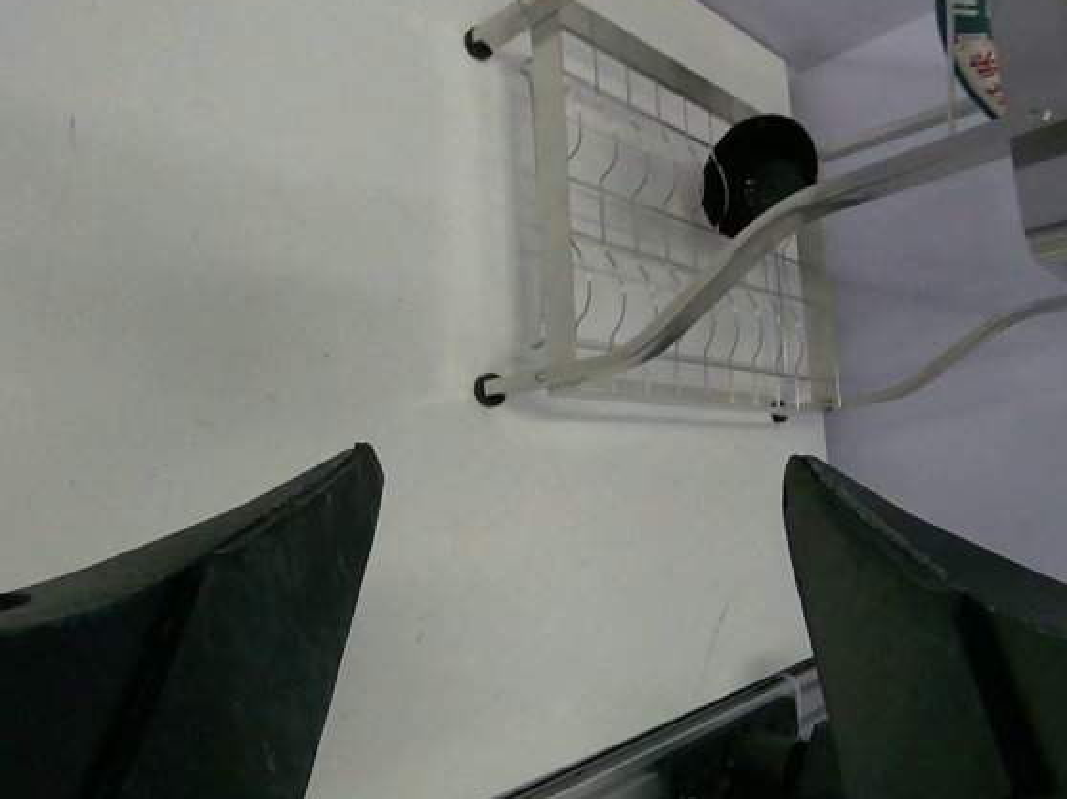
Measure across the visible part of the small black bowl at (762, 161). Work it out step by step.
Real size ≈ 11.0 cm
Edges: (701, 202), (806, 132)
Size in pixels = √((806 - 701)² + (202 - 132)²) = 126 px
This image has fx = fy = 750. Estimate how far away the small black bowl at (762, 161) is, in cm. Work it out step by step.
Depth = focal length · real size / size in pixels = 750 · 11.0 / 126 = 65.5 cm
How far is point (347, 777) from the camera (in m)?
0.412
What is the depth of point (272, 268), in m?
0.421
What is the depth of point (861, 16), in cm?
85.1
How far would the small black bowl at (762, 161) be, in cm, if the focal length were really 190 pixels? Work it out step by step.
Depth = focal length · real size / size in pixels = 190 · 11.0 / 126 = 16.6 cm
